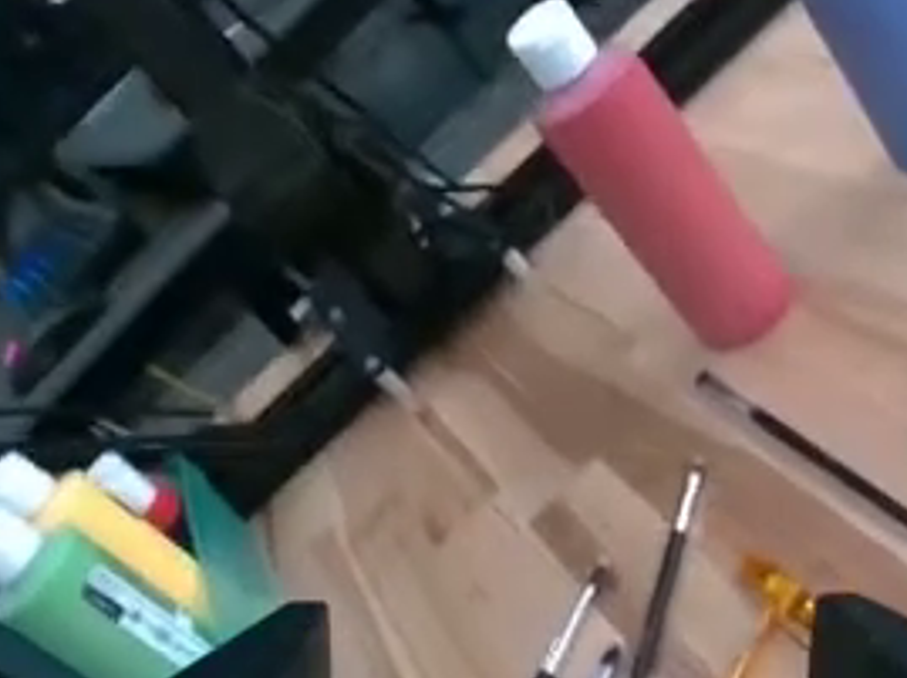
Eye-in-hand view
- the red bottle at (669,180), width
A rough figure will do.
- 5 cm.
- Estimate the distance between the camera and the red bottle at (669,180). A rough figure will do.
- 44 cm.
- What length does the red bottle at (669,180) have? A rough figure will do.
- 17 cm.
